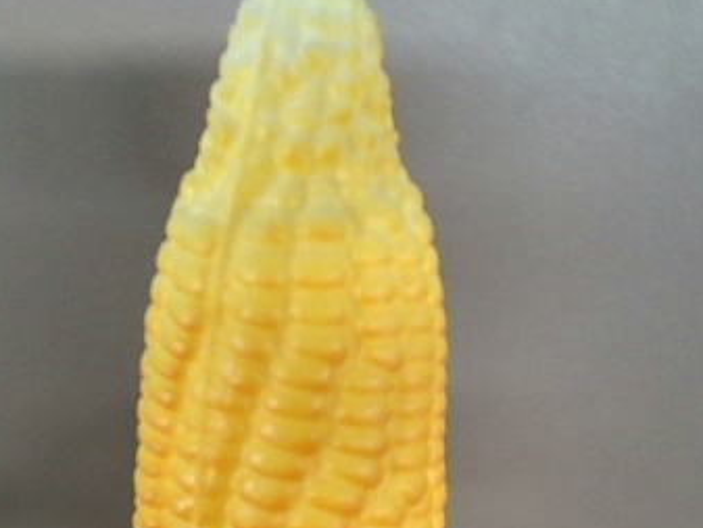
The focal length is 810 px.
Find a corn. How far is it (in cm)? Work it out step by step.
Location: (291, 462)
Opposite edges: (140, 396), (445, 396)
Span in pixels = 445 − 140 = 305 px
Physical span ≈ 4.2 cm
Distance from the camera = focal length × physical span ÷ span in pixels = 810 × 4.2 ÷ 305 = 11.2 cm
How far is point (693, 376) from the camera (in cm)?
24.0
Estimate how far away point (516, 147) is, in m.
0.220
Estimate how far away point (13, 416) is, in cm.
25.5
